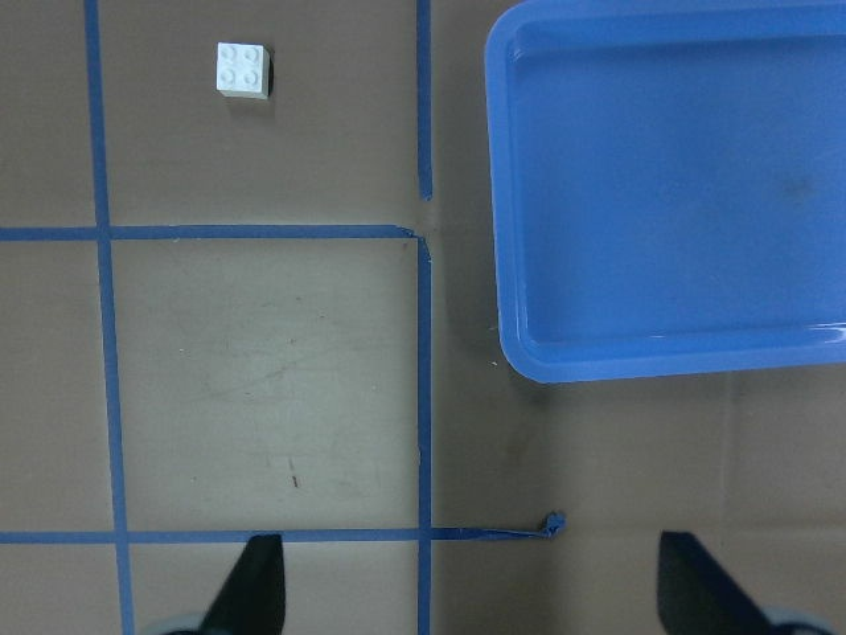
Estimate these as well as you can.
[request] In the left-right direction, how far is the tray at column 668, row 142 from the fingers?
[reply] Maybe 16.7 centimeters to the right.
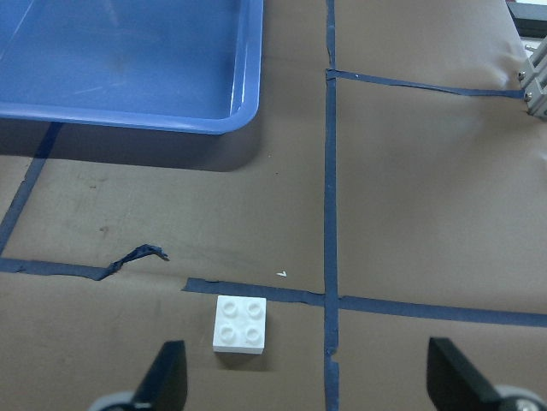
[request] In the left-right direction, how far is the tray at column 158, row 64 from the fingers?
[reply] Maybe 12.8 centimeters to the left.
